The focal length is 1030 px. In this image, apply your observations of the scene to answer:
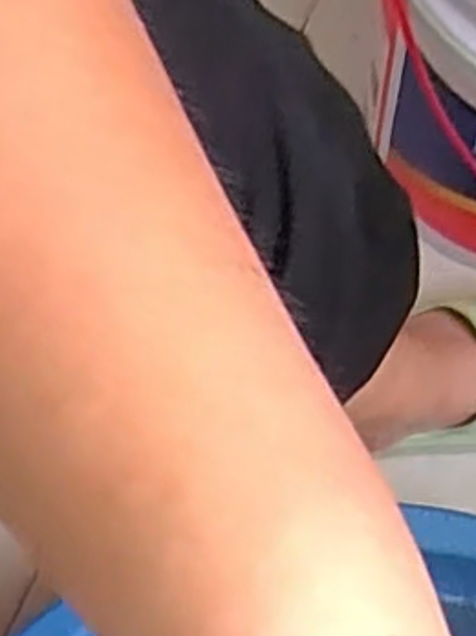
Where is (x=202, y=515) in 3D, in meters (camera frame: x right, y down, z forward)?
(-0.005, 0.028, 0.145)

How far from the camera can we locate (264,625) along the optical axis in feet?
0.448

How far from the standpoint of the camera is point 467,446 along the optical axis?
2.169 ft

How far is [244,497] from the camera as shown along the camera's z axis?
0.145m

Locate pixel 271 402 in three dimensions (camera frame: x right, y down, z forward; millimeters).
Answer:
(5, 13, 155)

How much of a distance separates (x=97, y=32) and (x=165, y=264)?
1.78 inches

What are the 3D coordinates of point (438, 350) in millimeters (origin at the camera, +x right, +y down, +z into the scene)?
(122, 20, 627)

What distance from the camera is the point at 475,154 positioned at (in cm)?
58.3

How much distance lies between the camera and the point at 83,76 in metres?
0.173

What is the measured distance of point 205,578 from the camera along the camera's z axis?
0.141 meters

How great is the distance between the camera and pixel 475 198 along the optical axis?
2.089 ft

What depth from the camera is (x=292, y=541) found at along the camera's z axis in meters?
0.141

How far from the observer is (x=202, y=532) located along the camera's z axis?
0.144 metres
